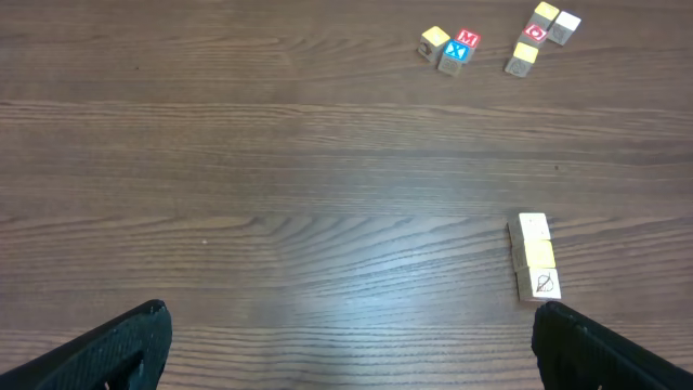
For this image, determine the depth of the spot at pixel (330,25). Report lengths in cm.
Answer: 53.1 centimeters.
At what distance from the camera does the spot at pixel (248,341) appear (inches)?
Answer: 13.7 inches.
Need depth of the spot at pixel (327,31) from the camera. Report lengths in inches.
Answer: 20.7 inches.
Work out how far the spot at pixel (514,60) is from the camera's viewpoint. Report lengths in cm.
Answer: 48.7 centimeters.
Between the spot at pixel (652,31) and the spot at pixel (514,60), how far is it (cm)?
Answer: 26.9 centimeters.
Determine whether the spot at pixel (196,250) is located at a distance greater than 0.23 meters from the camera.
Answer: Yep.
